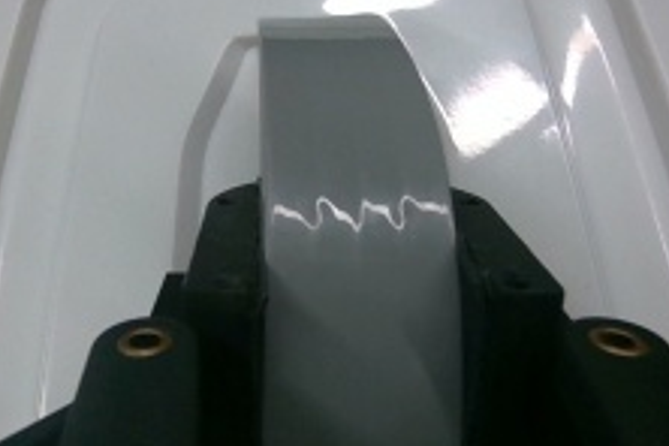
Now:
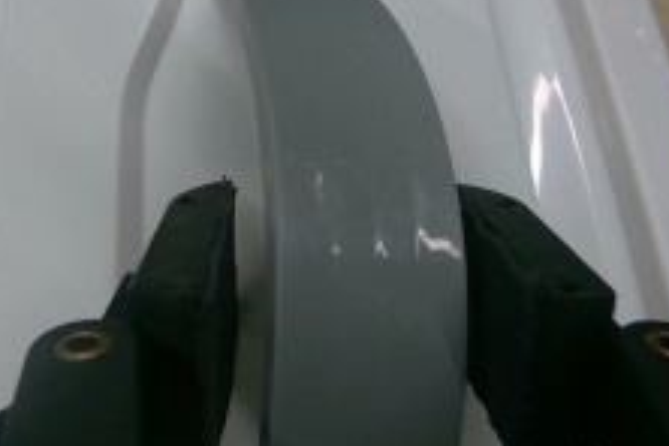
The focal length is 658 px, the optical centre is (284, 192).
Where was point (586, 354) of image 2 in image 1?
on the gripper
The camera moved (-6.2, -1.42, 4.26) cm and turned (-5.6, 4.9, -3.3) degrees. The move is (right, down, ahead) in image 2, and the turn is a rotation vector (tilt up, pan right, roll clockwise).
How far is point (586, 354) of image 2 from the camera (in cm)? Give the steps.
Match in image 1: it moves with the camera, so can't triangulate
Estimated depth ~ 7.4 cm
